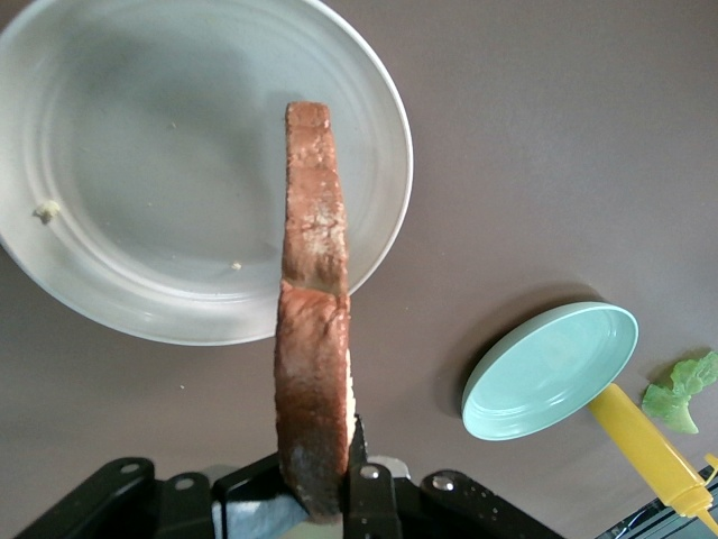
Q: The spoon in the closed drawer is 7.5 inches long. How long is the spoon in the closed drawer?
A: The spoon in the closed drawer is 7.5 inches long.
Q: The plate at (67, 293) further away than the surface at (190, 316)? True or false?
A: false
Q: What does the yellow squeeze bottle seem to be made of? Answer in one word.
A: Plastic
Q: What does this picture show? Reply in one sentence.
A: A black gripper holds a long brown piece of what looks like food above a table with dishes on it.
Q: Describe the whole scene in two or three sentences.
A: A black gripper at the bottom holds up a long, reddish-brown strip that looks like food. Behind it, a large pale round dish with a few crumbs sits on a plain grey-brown surface. To the right are a light turquoise dish, a yellow squeeze bottle and a green leafy piece.
